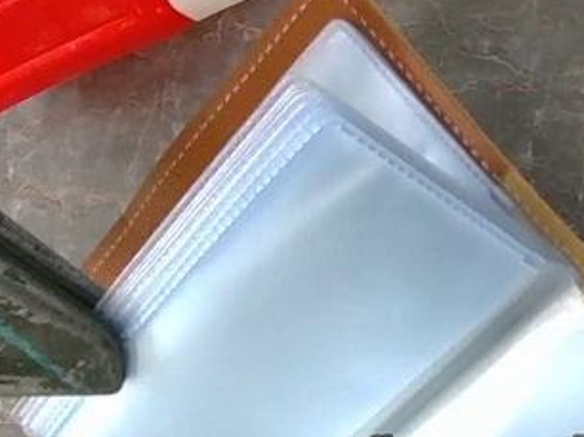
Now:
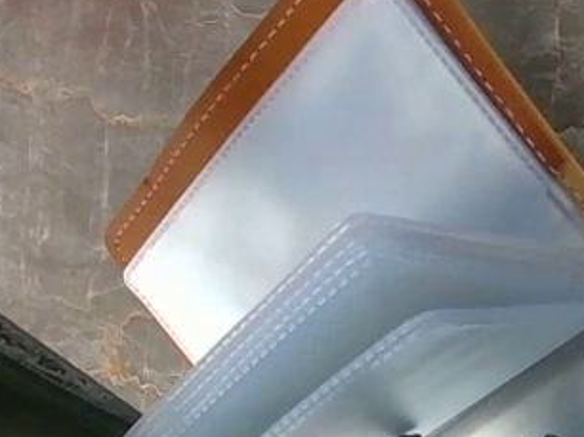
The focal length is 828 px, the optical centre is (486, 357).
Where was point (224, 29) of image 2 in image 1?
hidden
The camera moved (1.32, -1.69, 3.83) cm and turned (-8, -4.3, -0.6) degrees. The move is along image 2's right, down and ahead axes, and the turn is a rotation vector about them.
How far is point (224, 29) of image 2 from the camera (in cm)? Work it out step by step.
Match in image 1: hidden, so can't triangulate
Depth by eye ≈ 20.9 cm
